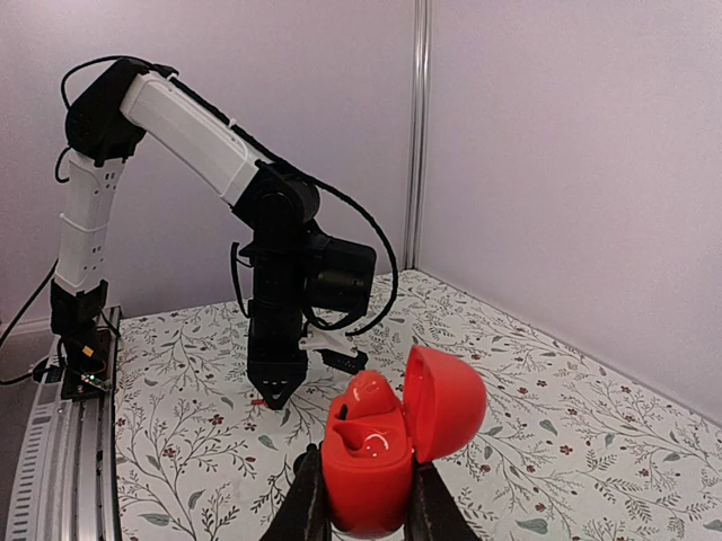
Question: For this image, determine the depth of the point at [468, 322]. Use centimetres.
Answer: I'd estimate 70.1 cm.

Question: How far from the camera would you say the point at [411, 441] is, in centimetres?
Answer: Roughly 8.2 cm from the viewpoint.

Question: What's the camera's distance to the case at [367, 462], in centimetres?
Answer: It's 7.3 cm away.

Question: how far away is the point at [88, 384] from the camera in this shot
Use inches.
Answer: 17.0 in or so.

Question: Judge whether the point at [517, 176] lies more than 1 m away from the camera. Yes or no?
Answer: no

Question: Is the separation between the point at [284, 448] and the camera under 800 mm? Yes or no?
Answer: yes

